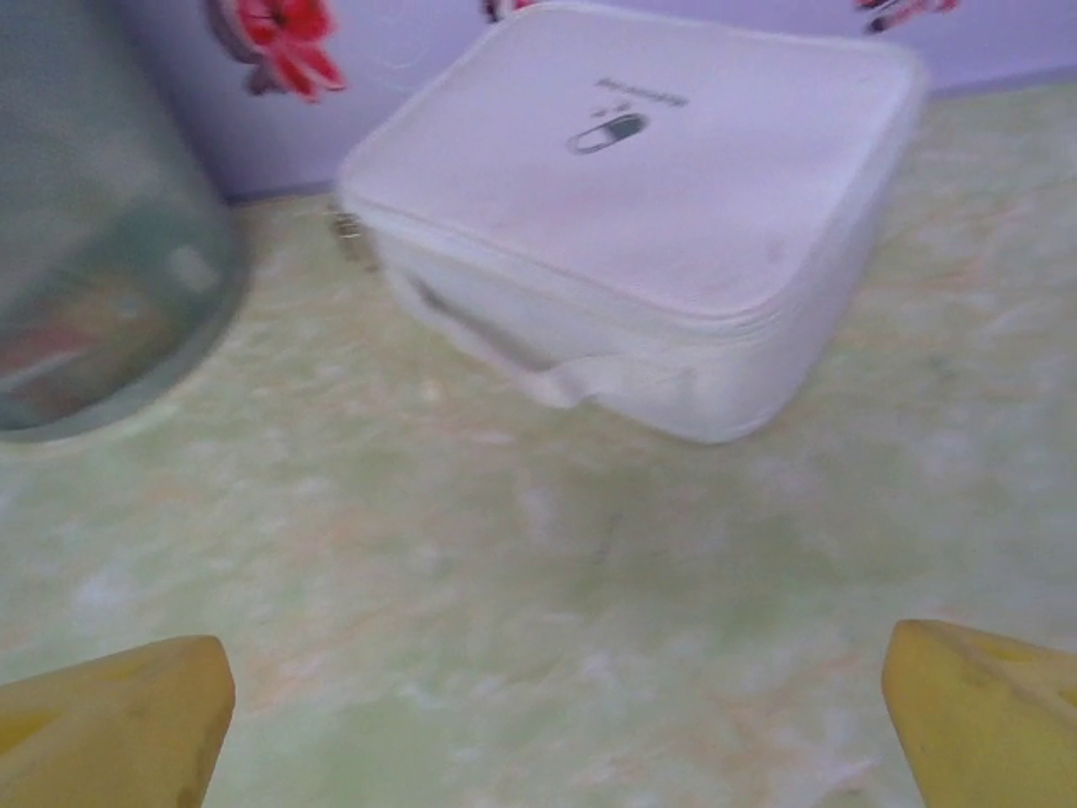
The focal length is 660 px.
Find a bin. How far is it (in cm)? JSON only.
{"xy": [93, 287], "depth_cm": 33.8}
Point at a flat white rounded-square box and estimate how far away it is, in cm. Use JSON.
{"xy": [657, 219], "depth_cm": 28.5}
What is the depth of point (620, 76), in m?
0.355
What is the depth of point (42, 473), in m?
0.383
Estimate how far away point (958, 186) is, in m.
0.400
